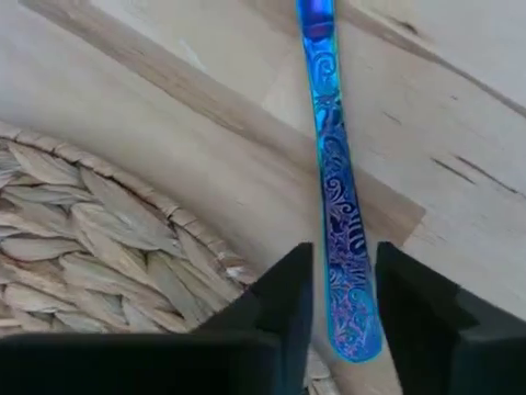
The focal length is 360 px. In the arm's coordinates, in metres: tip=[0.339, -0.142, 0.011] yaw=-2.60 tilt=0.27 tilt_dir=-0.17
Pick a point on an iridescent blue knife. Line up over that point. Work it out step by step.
Iridescent blue knife: pixel (351, 302)
Spot straight below the gripper: (352, 244)
Error right in the picture ~ 0.000 m
Error up in the picture ~ -0.021 m
Picture right, in the arm's axes = (cos(yaw), sin(yaw)) = (cos(-2.60), sin(-2.60)) = (-0.857, -0.516)
Picture up, in the arm's axes = (-sin(yaw), cos(yaw)) = (0.516, -0.857)
Move = error right * picture right + error up * picture up = 0.000 * (-0.857, -0.516) + (-0.021) * (0.516, -0.857) = (-0.011, 0.018) m
New position = tip + move = (0.339, -0.142) + (-0.011, 0.018) = (0.328, -0.124) m
Length of the move = sqrt((-0.011)**2 + 0.018**2) = 0.021 m
Lined up before moving (within 0.02 m)? 0.021 >= 0.02, so no
